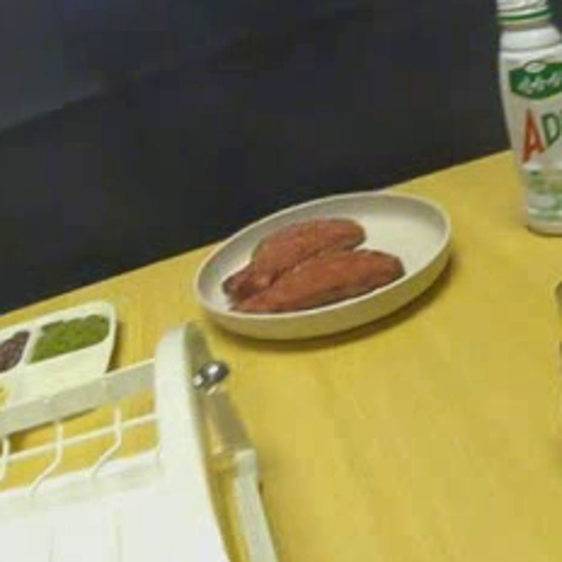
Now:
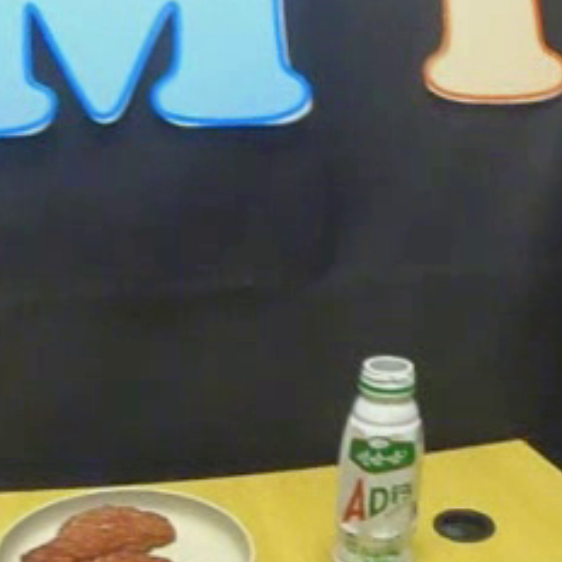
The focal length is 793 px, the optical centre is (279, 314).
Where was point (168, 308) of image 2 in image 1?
[301, 45]
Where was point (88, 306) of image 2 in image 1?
[226, 60]
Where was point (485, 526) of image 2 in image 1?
out of view
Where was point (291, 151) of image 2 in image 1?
out of view
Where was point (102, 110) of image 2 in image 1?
out of view
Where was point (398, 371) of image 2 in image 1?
out of view
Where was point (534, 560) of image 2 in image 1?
out of view
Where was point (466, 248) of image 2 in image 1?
out of view
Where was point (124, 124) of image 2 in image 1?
out of view
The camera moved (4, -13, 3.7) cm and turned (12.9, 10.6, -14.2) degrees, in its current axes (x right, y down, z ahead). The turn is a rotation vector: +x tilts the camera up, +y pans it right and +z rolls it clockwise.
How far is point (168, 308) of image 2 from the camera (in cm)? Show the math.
In image 1: (301, 45)
Lens distortion: too large to triangulate
Depth by eye ≈ 75.6 cm
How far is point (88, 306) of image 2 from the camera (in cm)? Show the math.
In image 1: (226, 60)
Lens distortion: too large to triangulate
Depth by eye ≈ 73.8 cm
